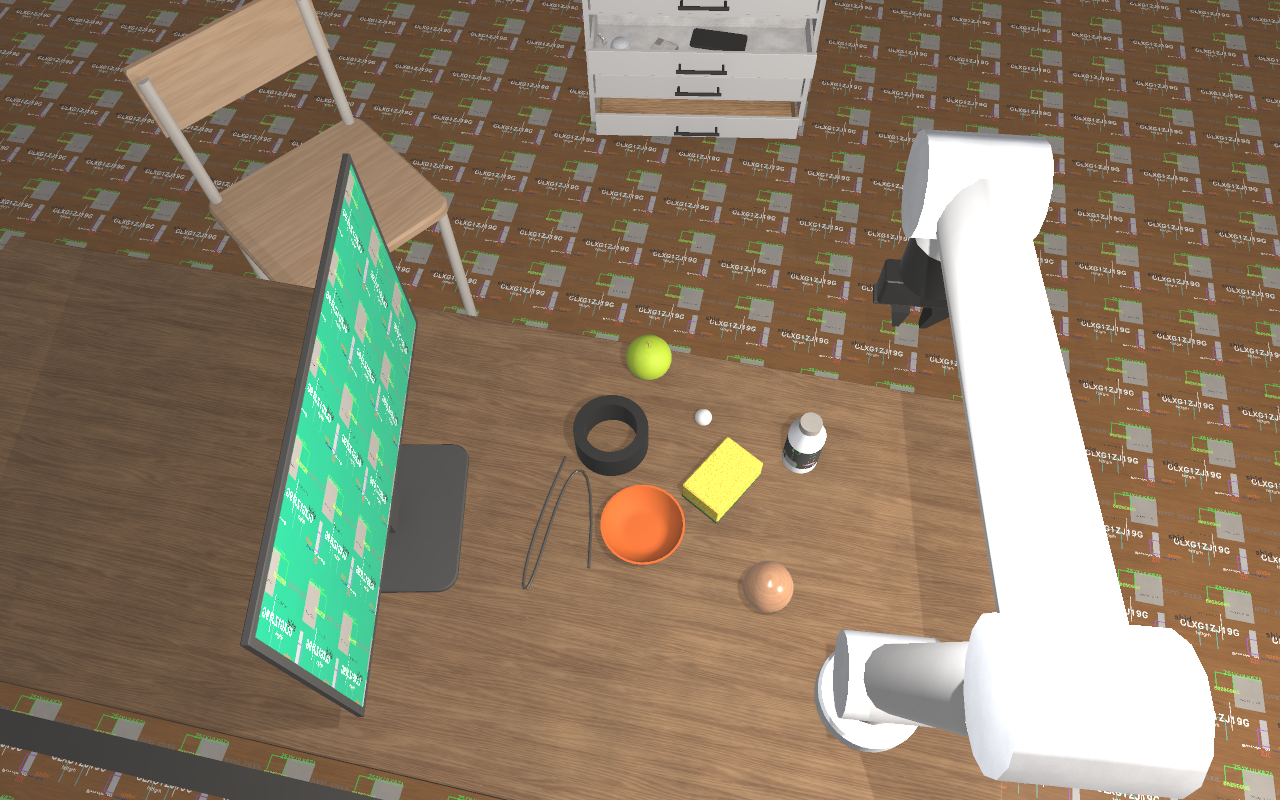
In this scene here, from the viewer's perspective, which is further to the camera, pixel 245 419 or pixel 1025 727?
pixel 245 419

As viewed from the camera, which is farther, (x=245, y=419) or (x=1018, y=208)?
(x=245, y=419)

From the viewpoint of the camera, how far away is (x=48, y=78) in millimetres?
3012

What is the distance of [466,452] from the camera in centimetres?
129.7

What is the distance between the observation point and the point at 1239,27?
308.0 centimetres

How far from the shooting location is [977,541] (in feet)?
4.045

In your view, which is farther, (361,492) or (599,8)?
(599,8)

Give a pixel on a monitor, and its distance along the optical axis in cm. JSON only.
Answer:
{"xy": [351, 473], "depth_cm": 102.0}

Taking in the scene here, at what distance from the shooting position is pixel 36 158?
2.835 m

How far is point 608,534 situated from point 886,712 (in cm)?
42.8

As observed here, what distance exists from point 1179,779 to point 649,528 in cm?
79.3

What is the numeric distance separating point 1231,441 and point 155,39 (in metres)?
3.590

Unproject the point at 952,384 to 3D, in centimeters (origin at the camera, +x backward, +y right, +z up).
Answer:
(-240.2, 84.3, 4.2)

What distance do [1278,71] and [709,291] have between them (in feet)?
6.980

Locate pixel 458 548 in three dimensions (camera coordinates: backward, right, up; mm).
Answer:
(-1225, -250, -204)

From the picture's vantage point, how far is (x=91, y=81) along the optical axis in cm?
300.3

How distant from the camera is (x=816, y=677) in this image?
1.146 metres

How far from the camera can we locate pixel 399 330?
4.027ft
